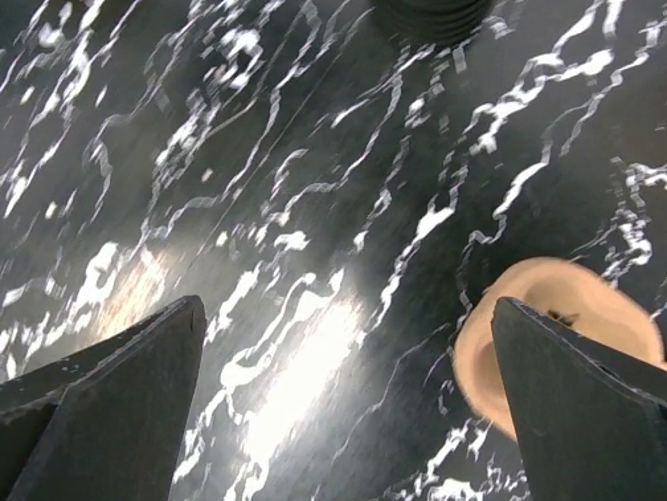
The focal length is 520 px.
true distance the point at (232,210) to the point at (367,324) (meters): 0.131
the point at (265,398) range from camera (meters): 0.391
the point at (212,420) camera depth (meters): 0.396
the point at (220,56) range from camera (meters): 0.386
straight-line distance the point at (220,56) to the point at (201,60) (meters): 0.014
